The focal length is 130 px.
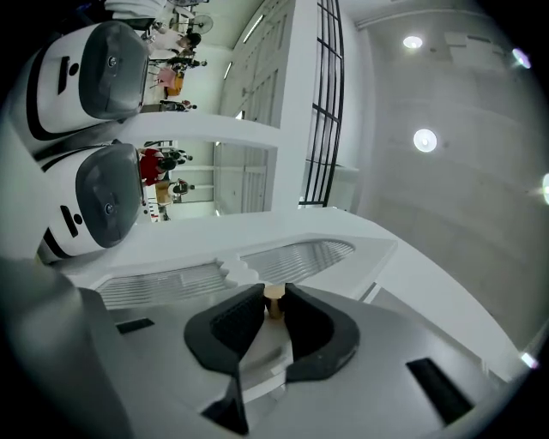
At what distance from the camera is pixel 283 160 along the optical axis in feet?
4.660

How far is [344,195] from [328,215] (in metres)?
1.990

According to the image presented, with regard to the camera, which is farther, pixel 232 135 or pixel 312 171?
pixel 312 171

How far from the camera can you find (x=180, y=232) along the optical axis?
2.734 feet

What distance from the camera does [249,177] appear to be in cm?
245.1

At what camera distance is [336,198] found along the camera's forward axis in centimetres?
345.8

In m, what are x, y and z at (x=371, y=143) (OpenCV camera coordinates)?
(2.285, -1.861, 2.446)

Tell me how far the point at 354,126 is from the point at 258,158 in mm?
2498

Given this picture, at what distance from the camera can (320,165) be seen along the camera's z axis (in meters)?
1.993

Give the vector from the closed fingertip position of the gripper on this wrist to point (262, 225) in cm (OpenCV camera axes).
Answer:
(-11.4, -1.2, 106.8)

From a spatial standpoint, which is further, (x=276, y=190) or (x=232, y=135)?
(x=276, y=190)

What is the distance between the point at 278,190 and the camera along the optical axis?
1537mm

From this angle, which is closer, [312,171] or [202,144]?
[312,171]

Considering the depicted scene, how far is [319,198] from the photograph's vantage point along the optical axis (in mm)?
2233

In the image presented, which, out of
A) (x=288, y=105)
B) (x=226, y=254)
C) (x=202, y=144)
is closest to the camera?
(x=226, y=254)

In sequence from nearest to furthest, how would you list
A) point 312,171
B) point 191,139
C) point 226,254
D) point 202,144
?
1. point 226,254
2. point 191,139
3. point 312,171
4. point 202,144

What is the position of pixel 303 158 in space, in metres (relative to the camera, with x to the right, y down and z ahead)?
(0.345, -0.799, 1.544)

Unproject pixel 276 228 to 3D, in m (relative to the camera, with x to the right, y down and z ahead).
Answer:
(0.004, 0.070, 1.141)

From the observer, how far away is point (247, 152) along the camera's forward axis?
231.0 cm

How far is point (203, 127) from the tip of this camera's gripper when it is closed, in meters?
1.302

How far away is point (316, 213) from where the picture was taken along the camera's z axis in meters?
1.751

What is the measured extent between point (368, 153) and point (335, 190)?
4.149 ft

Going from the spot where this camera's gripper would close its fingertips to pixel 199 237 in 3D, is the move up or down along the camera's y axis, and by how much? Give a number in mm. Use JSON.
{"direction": "down", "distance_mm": 62}

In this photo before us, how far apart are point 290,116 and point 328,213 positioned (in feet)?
4.604

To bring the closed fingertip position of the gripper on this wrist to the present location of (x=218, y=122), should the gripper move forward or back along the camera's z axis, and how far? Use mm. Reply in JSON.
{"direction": "forward", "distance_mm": 814}

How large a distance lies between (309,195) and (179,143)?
18.877ft

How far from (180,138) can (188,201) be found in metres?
5.771
